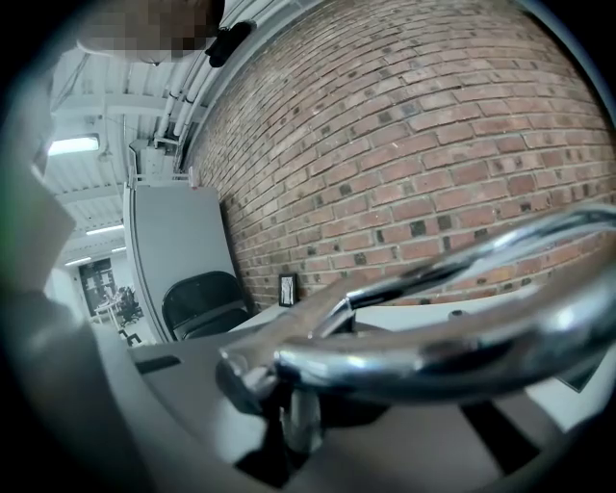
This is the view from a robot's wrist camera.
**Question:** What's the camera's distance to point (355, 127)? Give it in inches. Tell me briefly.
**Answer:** The depth is 15.2 inches.

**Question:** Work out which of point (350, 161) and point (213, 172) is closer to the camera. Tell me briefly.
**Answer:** Going with point (350, 161).

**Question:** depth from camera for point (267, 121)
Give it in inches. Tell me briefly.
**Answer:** Depth: 22.8 inches.

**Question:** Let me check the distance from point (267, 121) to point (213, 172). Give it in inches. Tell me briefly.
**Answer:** 27.6 inches or so.

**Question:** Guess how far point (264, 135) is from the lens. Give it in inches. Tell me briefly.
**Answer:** 23.8 inches, roughly.

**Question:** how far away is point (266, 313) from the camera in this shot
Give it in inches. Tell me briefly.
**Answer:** It's about 24.1 inches away.

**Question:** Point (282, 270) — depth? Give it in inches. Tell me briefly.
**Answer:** 27.2 inches or so.

